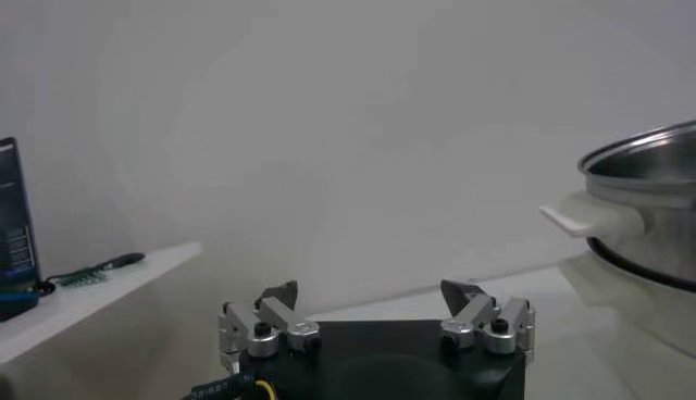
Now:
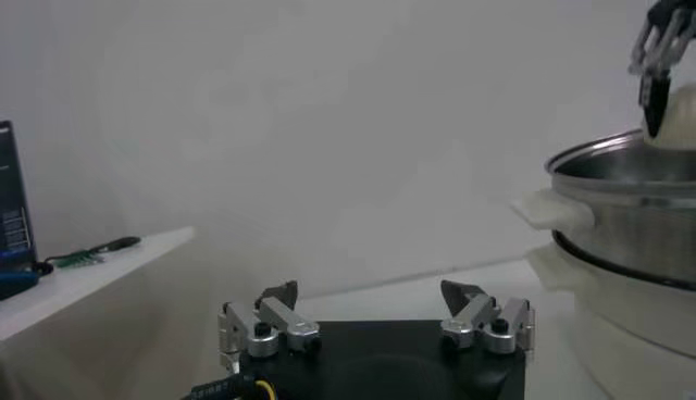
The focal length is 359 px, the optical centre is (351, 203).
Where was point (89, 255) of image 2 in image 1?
[93, 273]
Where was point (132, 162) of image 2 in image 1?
[137, 175]
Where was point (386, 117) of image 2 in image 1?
[397, 122]
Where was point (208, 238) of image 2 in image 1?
[215, 252]
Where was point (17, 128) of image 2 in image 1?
[20, 145]
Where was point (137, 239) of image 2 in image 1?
[142, 255]
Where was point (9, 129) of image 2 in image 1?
[13, 146]
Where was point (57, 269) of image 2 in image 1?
[59, 288]
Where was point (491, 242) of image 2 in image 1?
[510, 250]
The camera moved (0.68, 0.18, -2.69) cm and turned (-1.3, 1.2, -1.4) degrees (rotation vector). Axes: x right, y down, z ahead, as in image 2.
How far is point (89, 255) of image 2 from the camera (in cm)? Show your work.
Match in image 1: (93, 273)
Lens distortion: small
With the camera's turn undone = (93, 273) rotated by (1.3, -1.2, 1.4) degrees = (81, 259)
Disparity in x = 81 - 89 = -8 px, too small to triangulate
Depth by eye ≈ 55.2 cm
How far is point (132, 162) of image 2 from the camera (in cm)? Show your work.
Match in image 1: (137, 175)
Lens distortion: small
With the camera's turn undone = (137, 175) rotated by (1.3, -1.2, 1.4) degrees = (127, 161)
Disparity in x = 127 - 132 = -5 px, too small to triangulate
Depth by eye ≈ 73.0 cm
